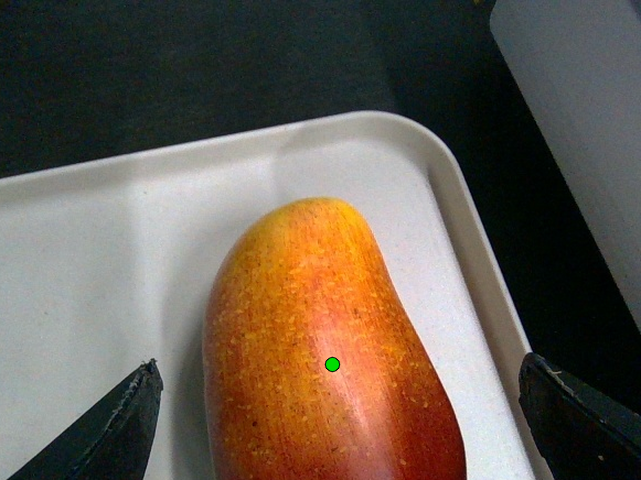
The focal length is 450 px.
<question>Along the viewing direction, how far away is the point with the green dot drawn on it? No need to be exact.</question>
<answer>10 cm.</answer>
